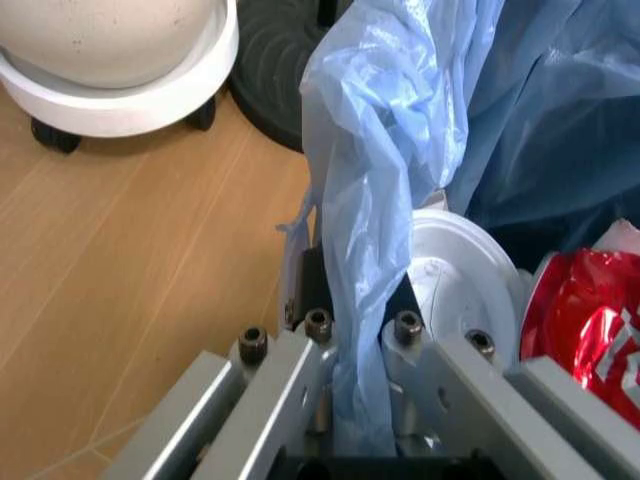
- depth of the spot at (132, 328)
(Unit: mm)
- Depth: 453 millimeters.
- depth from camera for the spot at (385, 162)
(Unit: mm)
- Close to 80 millimeters.
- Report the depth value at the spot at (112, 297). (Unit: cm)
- About 46.6 centimeters from the camera.
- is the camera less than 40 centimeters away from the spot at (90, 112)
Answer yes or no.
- No
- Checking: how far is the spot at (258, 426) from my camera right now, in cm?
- 6.5 centimeters or so.
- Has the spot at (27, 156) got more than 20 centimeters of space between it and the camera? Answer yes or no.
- Yes
